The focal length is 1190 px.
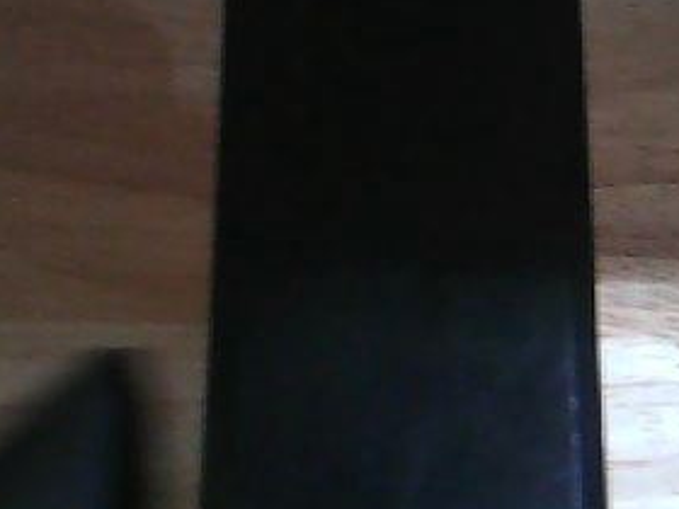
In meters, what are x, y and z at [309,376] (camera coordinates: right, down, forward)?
(-0.003, 0.011, 0.111)

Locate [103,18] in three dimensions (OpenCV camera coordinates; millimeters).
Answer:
(-44, -45, 229)

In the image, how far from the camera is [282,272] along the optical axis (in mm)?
114

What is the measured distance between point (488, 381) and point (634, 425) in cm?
7.5

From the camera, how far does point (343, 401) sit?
11.1cm

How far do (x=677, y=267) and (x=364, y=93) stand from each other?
89 millimetres

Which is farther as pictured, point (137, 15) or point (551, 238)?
point (137, 15)

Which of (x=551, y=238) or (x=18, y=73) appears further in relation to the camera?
(x=18, y=73)

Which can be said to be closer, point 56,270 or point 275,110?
point 275,110

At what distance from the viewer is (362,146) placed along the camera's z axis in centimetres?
12.1

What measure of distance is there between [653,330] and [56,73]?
0.376 ft

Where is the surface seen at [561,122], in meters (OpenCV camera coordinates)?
(0.022, -0.013, 0.119)

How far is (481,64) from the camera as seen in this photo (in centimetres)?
12.3

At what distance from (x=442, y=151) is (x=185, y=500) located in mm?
79

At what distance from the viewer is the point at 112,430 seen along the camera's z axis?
10.7cm

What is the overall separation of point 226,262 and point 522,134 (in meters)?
0.03

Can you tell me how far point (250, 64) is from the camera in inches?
4.66

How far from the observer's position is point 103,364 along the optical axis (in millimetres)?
113

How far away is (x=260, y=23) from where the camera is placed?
120 millimetres

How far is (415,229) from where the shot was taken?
0.388ft
